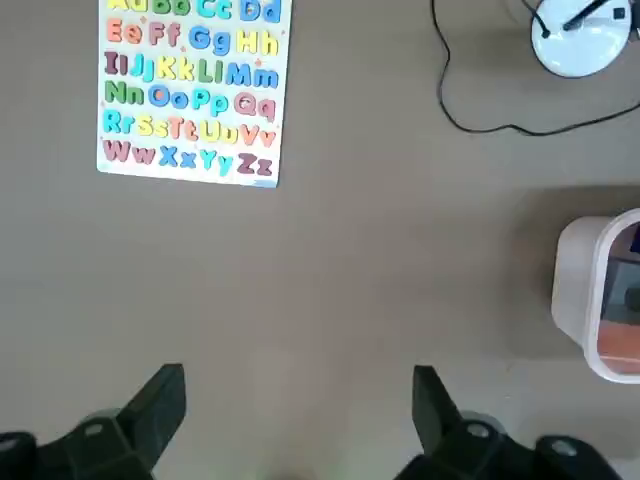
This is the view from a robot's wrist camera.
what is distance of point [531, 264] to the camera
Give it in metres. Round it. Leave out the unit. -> 0.64
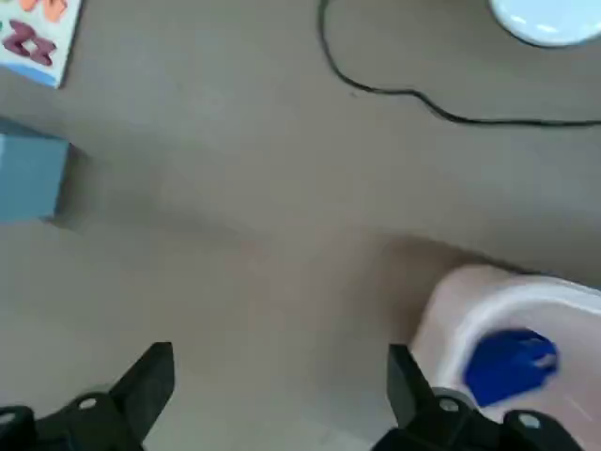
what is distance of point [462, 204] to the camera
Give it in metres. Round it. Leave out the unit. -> 0.38
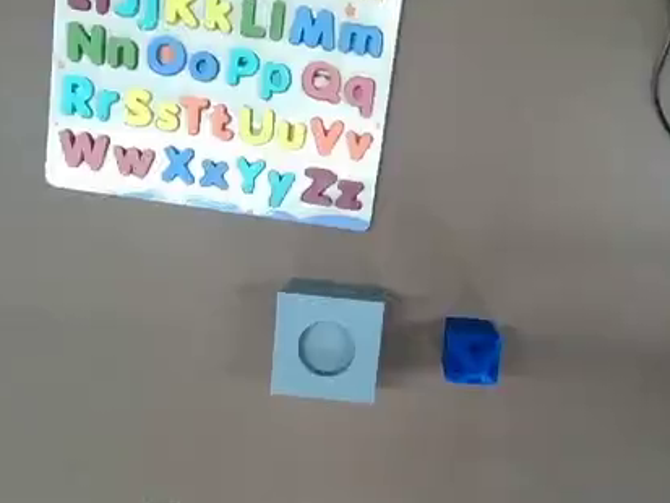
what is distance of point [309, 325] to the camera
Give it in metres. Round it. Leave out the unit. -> 0.53
